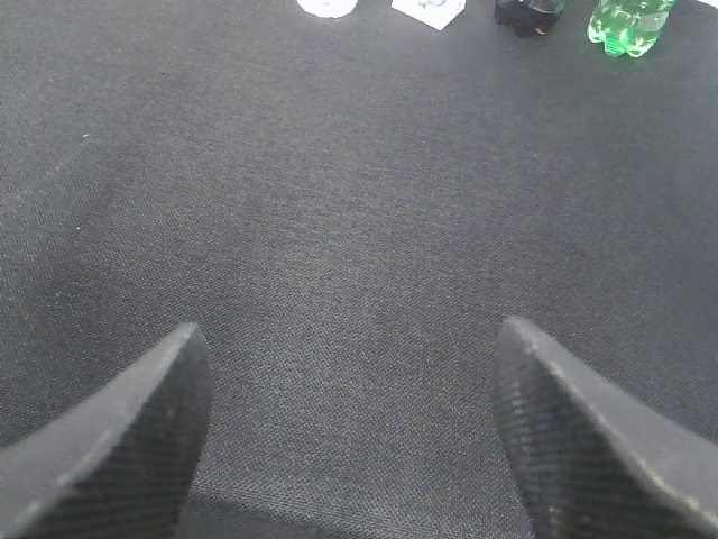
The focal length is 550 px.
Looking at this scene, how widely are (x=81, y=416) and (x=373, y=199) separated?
0.956 feet

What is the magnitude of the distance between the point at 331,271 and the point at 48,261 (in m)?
0.155

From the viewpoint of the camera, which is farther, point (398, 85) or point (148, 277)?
point (398, 85)

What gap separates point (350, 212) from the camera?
0.353 meters

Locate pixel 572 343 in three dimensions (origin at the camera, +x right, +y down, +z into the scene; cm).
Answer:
(12.1, 5.3, 31.7)

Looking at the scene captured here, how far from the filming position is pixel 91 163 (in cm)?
34.7

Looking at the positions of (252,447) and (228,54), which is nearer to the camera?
(252,447)

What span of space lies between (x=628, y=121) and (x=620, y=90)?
0.139ft

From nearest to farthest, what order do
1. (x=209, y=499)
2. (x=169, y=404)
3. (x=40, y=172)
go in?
(x=169, y=404) < (x=209, y=499) < (x=40, y=172)

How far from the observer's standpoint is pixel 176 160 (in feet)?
1.178

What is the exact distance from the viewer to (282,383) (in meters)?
0.281

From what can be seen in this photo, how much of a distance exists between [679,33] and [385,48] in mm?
304

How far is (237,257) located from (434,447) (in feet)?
0.495

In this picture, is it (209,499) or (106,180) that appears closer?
(209,499)

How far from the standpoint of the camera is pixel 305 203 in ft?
1.157

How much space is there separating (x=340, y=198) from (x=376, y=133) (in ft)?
0.231

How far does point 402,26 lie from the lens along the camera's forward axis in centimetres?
48.9

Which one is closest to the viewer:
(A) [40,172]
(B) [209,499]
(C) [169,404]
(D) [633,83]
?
(C) [169,404]

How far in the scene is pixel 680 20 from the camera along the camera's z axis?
0.558 metres

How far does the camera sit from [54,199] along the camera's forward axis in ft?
1.074

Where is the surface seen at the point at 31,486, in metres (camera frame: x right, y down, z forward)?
(-0.039, 0.028, 0.066)

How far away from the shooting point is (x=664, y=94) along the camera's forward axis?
0.478 m

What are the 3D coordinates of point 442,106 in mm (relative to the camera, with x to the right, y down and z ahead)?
(63, -112, 429)
